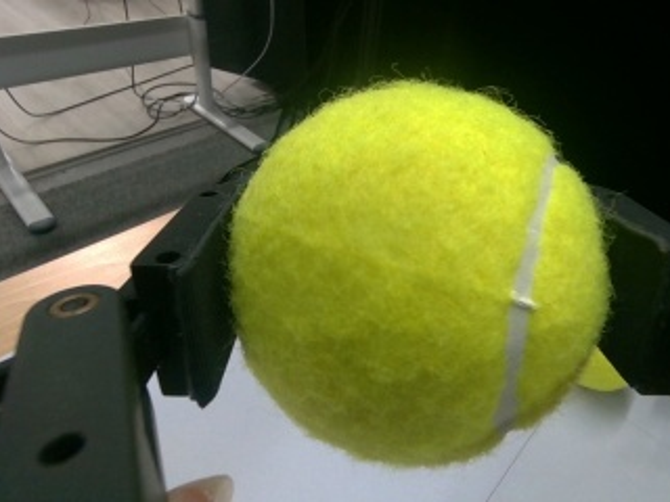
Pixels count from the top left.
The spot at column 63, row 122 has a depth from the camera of 1.88 m.
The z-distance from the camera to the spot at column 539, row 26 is 1.08 m.
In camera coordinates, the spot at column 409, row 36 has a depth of 1.43 m.
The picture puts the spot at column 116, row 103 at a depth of 2.05 m.
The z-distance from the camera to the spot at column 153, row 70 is 2.33 m.
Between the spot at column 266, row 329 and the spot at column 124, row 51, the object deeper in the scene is the spot at column 124, row 51.
